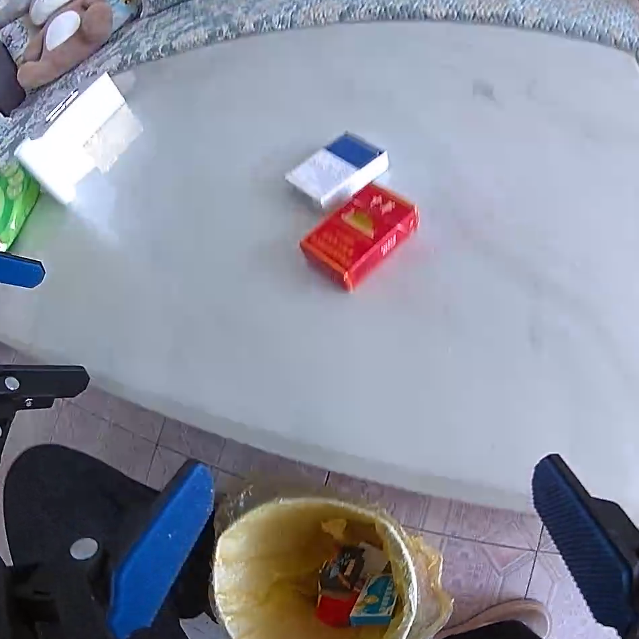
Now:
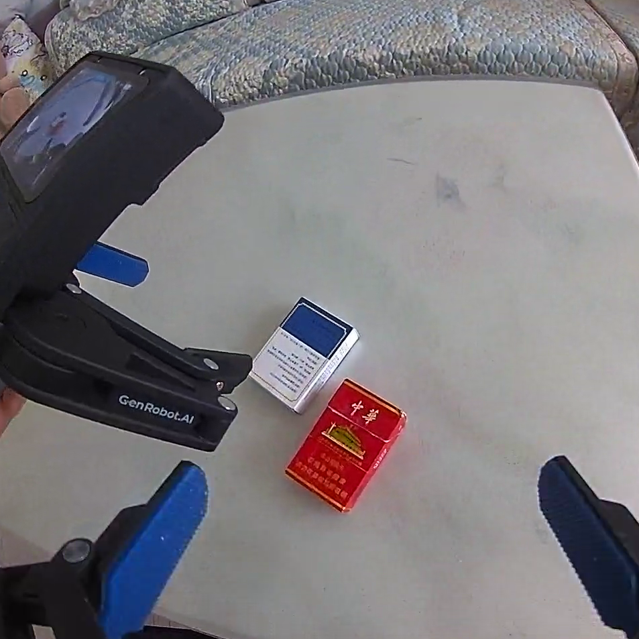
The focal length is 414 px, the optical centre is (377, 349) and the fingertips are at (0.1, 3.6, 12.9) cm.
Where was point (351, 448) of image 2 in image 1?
[364, 228]
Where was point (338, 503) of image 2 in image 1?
[343, 270]
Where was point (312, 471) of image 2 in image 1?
[325, 244]
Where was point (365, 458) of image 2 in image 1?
[375, 237]
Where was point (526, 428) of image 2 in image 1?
[534, 257]
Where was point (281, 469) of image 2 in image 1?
[297, 242]
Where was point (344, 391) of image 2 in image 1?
[367, 190]
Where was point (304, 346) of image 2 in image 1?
[340, 160]
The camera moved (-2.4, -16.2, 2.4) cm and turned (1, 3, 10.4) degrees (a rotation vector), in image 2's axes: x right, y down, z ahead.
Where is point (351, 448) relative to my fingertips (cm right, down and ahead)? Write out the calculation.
Same point in image 1: (364, 228)
Lens distortion: small
With the camera's turn undone = (364, 228) rotated by (-1, -3, -10.4) degrees = (321, 242)
Shift in y = 242 - 448 = -206 px
Pixels from centre = 242 - 349 = -107 px
Depth = (focal length * move down - pixels from centre * move ahead) / shift = (414 * (-16.2) - (-107) * 2.4) / (-206) = (-6706.8 - (-256.8)) / (-206) = -6450 / (-206) = 31.3 cm
Right of the camera: about -2.0 cm
Down from the camera: about 7.7 cm
Offset = (right, down, depth) - fingertips = (-2.0, 7.7, 31.3) - (0.1, 3.6, 12.9) = (-2.1, 4.1, 18.4) cm
Would the fingertips close on that exact spot? no
